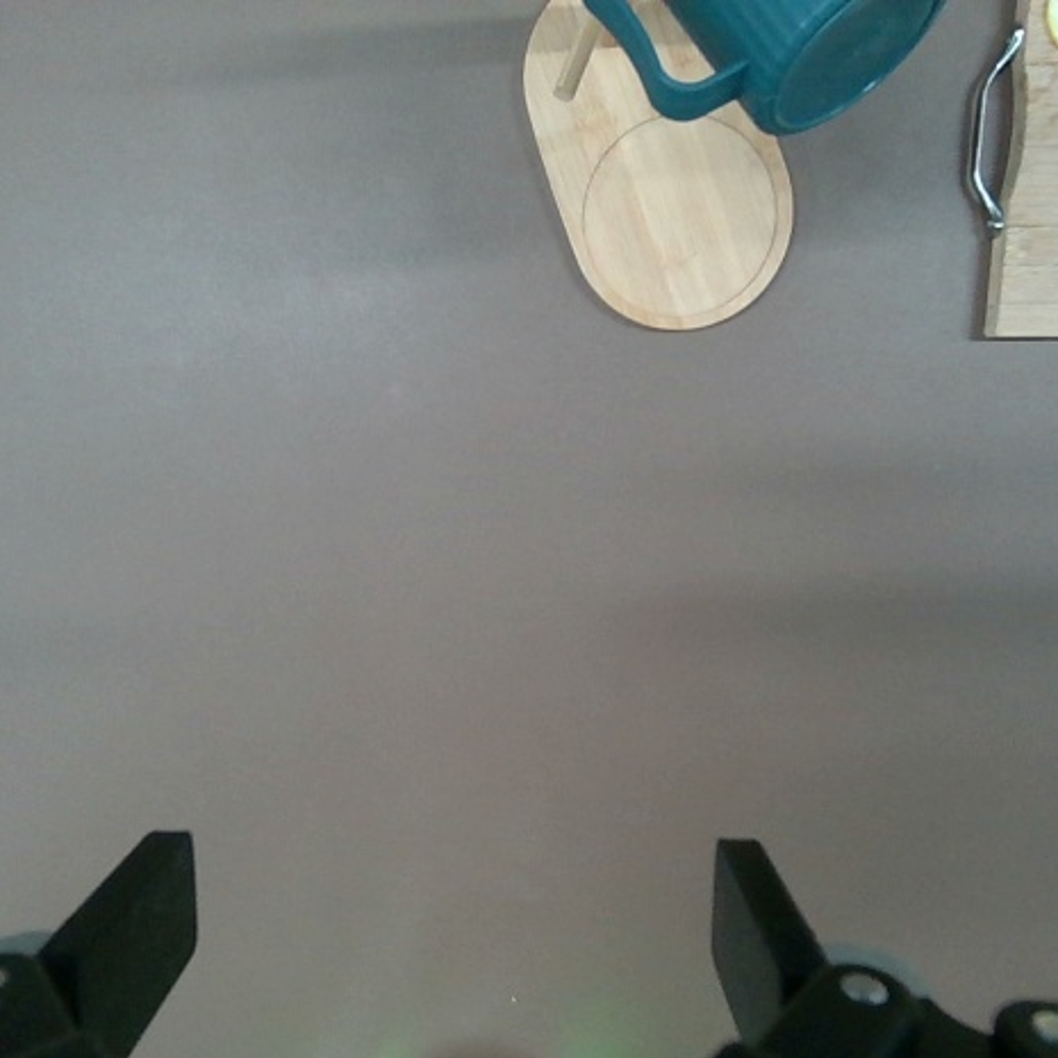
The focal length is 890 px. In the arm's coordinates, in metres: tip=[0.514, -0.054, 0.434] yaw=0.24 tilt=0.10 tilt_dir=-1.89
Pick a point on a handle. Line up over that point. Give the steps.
Handle: pixel (679, 101)
Going straight down, the gripper lands at: (531, 535)
Offset right in the picture ~ 0.062 m
Offset up in the picture ~ 0.190 m
Picture right, in the arm's axes = (cos(yaw), sin(yaw)) = (cos(0.24), sin(0.24)) = (0.971, 0.238)
Picture up, in the arm's axes = (-sin(yaw), cos(yaw)) = (-0.238, 0.971)
Move = offset right * picture right + offset up * picture up = 0.062 * (0.971, 0.238) + 0.190 * (-0.238, 0.971) = (0.015, 0.199) m
Goal = tip + move = (0.514, -0.054) + (0.015, 0.199) = (0.529, 0.145) m
Length of the move = sqrt(0.015**2 + 0.199**2) = 0.200 m
Lined up before moving (within 0.02 m)? 0.200 >= 0.02, so no
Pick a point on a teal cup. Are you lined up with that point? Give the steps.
Teal cup: pixel (790, 58)
Going straight down, the gripper lands at: (531, 535)
Offset right in the picture ~ 0.096 m
Offset up in the picture ~ 0.197 m
Picture right, in the arm's axes = (cos(yaw), sin(yaw)) = (cos(0.24), sin(0.24)) = (0.971, 0.238)
Picture up, in the arm's axes = (-sin(yaw), cos(yaw)) = (-0.238, 0.971)
Move = offset right * picture right + offset up * picture up = 0.096 * (0.971, 0.238) + 0.197 * (-0.238, 0.971) = (0.046, 0.214) m
Goal = tip + move = (0.514, -0.054) + (0.046, 0.214) = (0.560, 0.160) m
Length of the move = sqrt(0.046**2 + 0.214**2) = 0.219 m
Lined up (within 0.02 m)? 0.219 >= 0.02, so no
